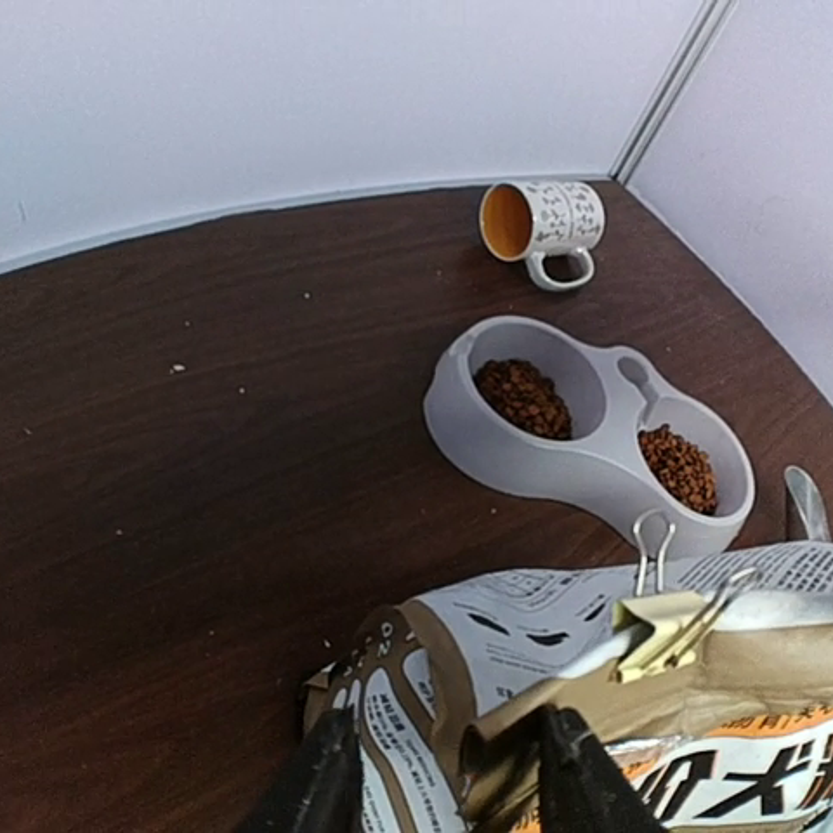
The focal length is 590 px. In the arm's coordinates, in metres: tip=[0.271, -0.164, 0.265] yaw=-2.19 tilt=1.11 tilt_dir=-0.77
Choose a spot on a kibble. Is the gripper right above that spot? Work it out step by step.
Kibble: at (677, 460)
Going straight down, the gripper lands at: (450, 737)
Offset right in the image ≈ 0.272 m
Offset up in the image ≈ 0.263 m
Image right, in the arm's axes = (cos(yaw), sin(yaw)) = (cos(-2.19), sin(-2.19)) = (-0.580, -0.814)
Image up, in the arm's axes = (-sin(yaw), cos(yaw)) = (0.814, -0.580)
Move = offset right × image right + offset up × image up = 0.272 × (-0.580, -0.814) + 0.263 × (0.814, -0.580) = (0.056, -0.374) m
New position = tip + move = (0.271, -0.164) + (0.056, -0.374) = (0.327, -0.538) m
Distance to move = √(0.056² + (-0.374)²) = 0.378 m
Lined up (within 0.02 m)? 0.378 ≥ 0.02, so no
